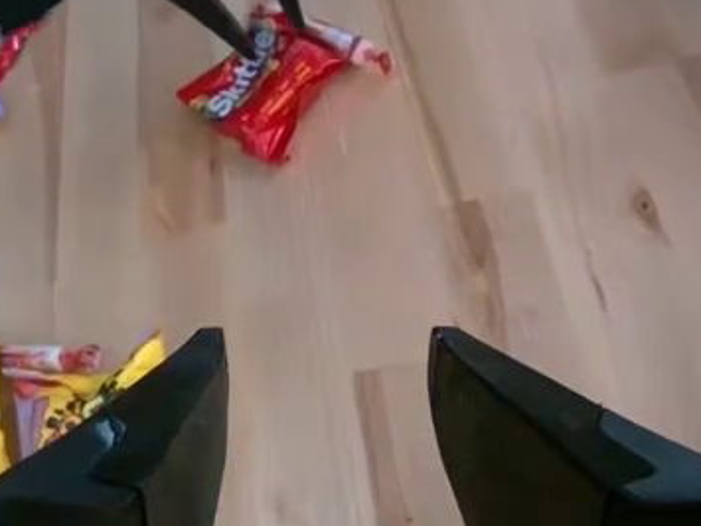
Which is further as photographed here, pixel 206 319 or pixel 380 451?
pixel 206 319

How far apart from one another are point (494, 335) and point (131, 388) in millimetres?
195

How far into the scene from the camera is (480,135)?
0.961ft

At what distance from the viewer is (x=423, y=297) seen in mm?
266

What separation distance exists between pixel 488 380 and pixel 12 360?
0.243 metres

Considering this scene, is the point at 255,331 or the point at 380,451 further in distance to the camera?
the point at 255,331

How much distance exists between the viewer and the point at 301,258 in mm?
280

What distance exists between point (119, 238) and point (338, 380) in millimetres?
127

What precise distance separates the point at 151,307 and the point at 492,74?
0.621ft

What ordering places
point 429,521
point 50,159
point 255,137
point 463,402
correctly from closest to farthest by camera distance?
point 463,402 → point 429,521 → point 255,137 → point 50,159

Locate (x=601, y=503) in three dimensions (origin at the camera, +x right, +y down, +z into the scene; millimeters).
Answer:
(24, 23, 65)

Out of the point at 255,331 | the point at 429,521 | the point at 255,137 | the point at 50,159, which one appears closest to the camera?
the point at 429,521

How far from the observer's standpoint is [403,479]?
9.36 inches

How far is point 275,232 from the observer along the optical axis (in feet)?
0.941

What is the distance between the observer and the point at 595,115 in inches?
11.38

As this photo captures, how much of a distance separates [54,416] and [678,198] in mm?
260

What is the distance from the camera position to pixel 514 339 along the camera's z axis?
254 millimetres

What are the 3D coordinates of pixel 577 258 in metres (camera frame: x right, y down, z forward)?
(0.088, -0.002, 0.264)

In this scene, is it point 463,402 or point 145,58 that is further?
point 145,58

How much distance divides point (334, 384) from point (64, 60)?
0.809 ft

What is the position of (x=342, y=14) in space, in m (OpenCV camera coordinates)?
(-0.005, -0.129, 0.335)

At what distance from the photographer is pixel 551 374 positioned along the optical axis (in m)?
0.247

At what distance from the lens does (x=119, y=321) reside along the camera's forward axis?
0.915 ft
